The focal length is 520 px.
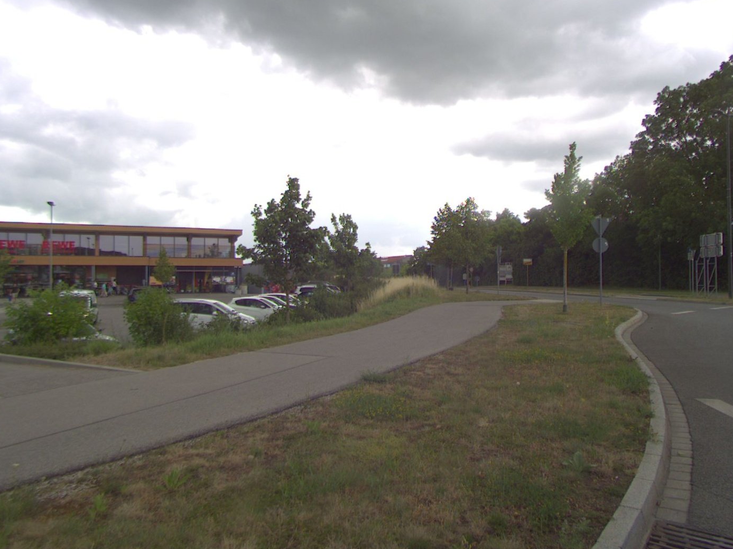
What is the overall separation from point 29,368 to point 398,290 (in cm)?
1979

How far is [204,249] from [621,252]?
50.4 metres

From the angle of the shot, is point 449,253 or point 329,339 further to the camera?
point 449,253

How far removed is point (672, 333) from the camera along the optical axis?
11223mm

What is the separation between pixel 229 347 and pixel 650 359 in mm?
7138

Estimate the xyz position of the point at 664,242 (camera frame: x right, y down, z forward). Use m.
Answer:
(24.96, -2.58, 43.70)

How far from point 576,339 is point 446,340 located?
242 centimetres

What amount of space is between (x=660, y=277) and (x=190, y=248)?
5459 cm

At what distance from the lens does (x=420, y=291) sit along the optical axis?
2728cm

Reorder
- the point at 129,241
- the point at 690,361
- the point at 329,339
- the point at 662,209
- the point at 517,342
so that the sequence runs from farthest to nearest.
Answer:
the point at 129,241 > the point at 662,209 > the point at 329,339 > the point at 517,342 > the point at 690,361

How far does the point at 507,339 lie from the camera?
9.95 meters

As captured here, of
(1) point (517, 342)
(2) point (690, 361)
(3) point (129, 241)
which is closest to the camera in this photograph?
(2) point (690, 361)

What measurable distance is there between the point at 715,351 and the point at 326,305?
57.5ft

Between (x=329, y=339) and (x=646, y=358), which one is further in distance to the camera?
(x=329, y=339)

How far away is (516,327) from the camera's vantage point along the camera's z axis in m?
12.2

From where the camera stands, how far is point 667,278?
46748 millimetres

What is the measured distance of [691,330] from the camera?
460 inches

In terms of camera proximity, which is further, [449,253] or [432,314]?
[449,253]

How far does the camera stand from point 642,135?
44599 millimetres

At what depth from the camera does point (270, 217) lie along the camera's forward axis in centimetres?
1922

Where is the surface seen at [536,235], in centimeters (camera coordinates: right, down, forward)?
(2032, -452, 6258)

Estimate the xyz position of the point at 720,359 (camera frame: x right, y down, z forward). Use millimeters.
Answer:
(5545, 1276, 8211)

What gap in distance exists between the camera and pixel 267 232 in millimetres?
19094
